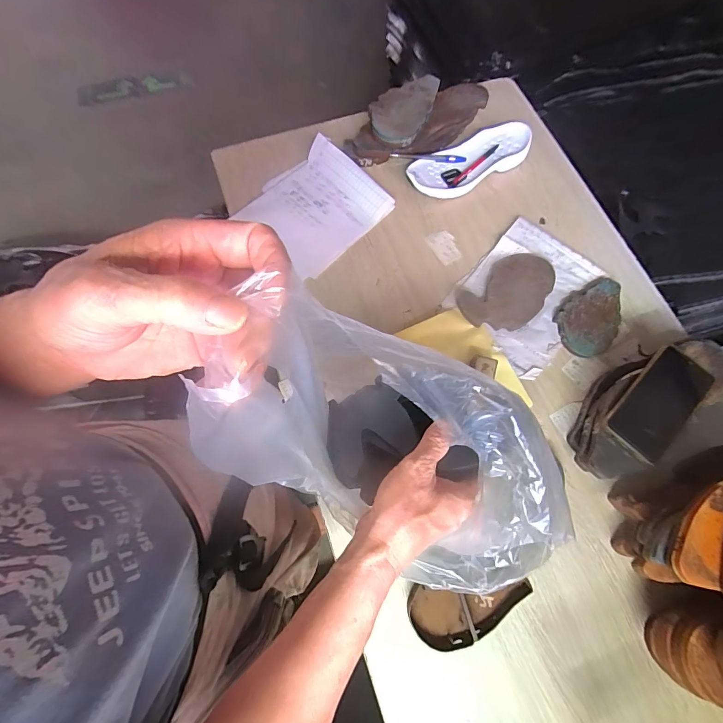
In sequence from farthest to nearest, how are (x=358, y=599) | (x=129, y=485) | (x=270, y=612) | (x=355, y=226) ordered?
(x=355, y=226)
(x=270, y=612)
(x=129, y=485)
(x=358, y=599)

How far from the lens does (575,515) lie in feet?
1.793

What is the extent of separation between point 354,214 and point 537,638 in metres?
0.728

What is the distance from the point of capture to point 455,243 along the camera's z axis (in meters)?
0.688

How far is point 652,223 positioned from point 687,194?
12.0 cm

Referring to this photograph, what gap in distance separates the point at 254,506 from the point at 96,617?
0.794 ft

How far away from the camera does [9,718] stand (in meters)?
0.146

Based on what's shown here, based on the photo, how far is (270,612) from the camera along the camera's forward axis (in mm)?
388

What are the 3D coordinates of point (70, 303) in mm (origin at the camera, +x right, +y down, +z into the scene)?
(-117, -23, 149)

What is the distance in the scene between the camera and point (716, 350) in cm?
53.8

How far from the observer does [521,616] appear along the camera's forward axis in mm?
503

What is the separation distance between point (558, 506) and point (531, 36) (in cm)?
103.2

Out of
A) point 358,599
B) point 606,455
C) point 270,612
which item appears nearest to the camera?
point 358,599

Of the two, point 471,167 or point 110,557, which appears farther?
point 471,167

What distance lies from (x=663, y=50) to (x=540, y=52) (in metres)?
0.411

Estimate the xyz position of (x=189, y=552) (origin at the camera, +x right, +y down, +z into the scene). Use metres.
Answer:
(-0.140, 0.156, 0.301)

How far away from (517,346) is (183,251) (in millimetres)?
562

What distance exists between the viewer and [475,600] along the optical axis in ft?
1.626

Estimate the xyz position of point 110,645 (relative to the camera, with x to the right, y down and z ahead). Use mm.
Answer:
(-136, 153, 199)

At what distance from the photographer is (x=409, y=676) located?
48.4 cm

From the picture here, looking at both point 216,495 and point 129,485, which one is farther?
point 216,495

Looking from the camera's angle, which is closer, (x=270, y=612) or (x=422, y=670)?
(x=270, y=612)

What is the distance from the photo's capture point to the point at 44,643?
6.61 inches
